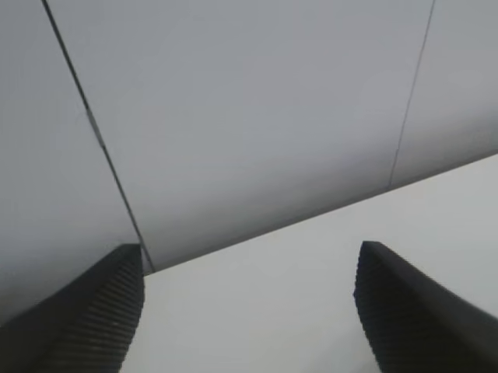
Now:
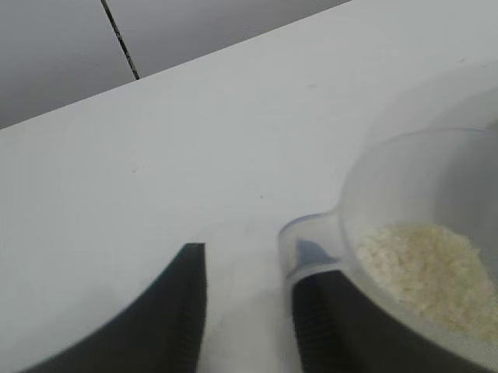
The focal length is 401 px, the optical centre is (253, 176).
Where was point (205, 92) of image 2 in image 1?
[188, 314]
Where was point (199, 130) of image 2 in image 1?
[180, 361]
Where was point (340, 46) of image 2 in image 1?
[290, 282]
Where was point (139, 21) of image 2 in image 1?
[144, 232]
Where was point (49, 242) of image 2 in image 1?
out of view
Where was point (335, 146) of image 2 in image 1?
out of view
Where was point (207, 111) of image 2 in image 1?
[187, 339]
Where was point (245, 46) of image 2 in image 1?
[222, 263]
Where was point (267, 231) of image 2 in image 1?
out of view
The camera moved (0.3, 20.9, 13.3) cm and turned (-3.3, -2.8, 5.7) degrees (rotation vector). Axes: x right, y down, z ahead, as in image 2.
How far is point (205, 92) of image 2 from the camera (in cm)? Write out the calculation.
In image 1: (188, 314)
Lens distortion: small
Corrected for the turn = (188, 314) rotated by (3.3, 2.8, -5.7) degrees = (221, 293)
Parallax in y = 293 - 92 = 201 px
Pixels from centre = 293 - 176 = 117 px
Depth = (focal length × move down - pixels from centre × move ahead) / parallax = (401 × 20.9 - 117 × 13.3) / 201 = (8380.9 - 1556.1) / 201 = 6824.8 / 201 = 34.0 cm
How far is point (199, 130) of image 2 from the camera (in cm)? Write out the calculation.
In image 1: (180, 361)
Lens distortion: small
Corrected for the turn = (180, 361) rotated by (3.3, 2.8, -5.7) degrees = (219, 338)
Parallax in y = 338 - 130 = 208 px
Pixels from centre = 338 - 176 = 162 px
Depth = (focal length × move down - pixels from centre × move ahead) / parallax = (401 × 20.9 - 162 × 13.3) / 208 = (8380.9 - 2154.6) / 208 = 6226.3 / 208 = 29.9 cm
